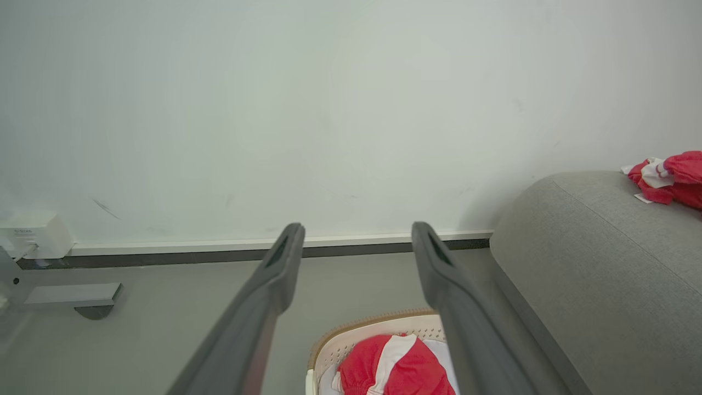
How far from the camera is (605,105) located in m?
0.62

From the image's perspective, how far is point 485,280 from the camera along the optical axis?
73.5cm

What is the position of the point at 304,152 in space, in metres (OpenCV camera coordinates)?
(-0.099, -0.124, 0.571)

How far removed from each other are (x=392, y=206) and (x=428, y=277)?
617 mm

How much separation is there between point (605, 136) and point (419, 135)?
52.1cm

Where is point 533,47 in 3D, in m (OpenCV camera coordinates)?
(0.364, -0.326, 0.517)

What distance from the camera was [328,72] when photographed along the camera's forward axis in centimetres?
48.8

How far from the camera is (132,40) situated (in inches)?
16.19

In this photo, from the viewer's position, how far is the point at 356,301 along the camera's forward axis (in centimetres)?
64.8

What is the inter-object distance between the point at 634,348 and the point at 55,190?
41.85 inches

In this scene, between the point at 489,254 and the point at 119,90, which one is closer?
the point at 119,90

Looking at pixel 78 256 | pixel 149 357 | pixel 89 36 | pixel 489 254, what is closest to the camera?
pixel 89 36

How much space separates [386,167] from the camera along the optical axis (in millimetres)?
625

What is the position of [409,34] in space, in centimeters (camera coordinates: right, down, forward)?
(10.6, -31.6, 47.3)

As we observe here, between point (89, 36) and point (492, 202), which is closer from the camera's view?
point (89, 36)

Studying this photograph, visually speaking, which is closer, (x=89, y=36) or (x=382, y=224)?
(x=89, y=36)

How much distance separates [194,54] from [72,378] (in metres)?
0.62

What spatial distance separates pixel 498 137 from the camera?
2.053 ft

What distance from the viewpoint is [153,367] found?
0.48 m

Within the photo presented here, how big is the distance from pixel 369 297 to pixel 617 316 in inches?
17.97

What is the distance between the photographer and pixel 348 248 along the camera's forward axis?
752 mm

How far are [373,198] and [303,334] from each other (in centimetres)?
35.0

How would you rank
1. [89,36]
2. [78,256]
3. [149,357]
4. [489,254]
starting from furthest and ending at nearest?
[489,254] > [78,256] > [149,357] > [89,36]
